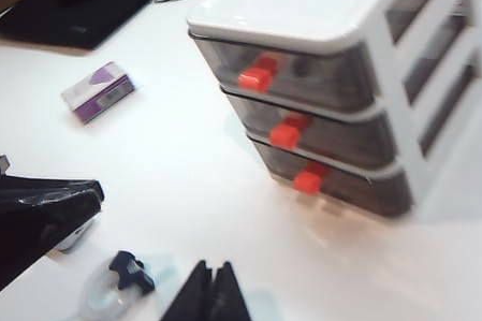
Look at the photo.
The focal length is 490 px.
> How far past the fingertips, in the pointing direction, is the drawer seen at <359, 144> in millimeters? Return JSON.
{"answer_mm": 174}
> Is the target, the drawer seen at <359, 144>, left or right of where the fingers are? Return JSON.
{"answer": "right"}
